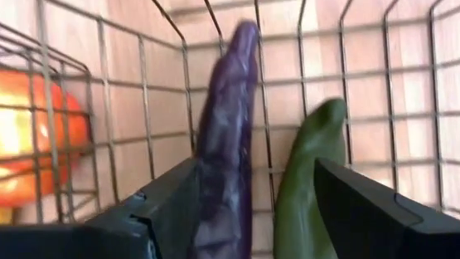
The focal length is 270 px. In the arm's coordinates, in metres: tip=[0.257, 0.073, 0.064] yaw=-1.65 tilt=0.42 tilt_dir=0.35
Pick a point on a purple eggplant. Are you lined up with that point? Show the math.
Purple eggplant: at (227, 138)
Going straight down, the gripper lands at: (265, 159)
Offset right in the picture ≈ -0.018 m
Offset up in the picture ≈ 0.015 m
Picture right, in the arm's axes = (cos(yaw), sin(yaw)) = (cos(-1.65), sin(-1.65)) = (-0.079, -0.997)
Picture up, in the arm's axes = (-sin(yaw), cos(yaw)) = (0.997, -0.079)
Move = offset right × picture right + offset up × picture up = -0.018 × (-0.079, -0.997) + 0.015 × (0.997, -0.079) = (0.016, 0.017) m
New position = tip + move = (0.257, 0.073) + (0.016, 0.017) = (0.273, 0.090) m
Distance to move = √(0.016² + 0.017²) = 0.023 m
Lined up (within 0.02 m)? 0.023 ≥ 0.02, so no
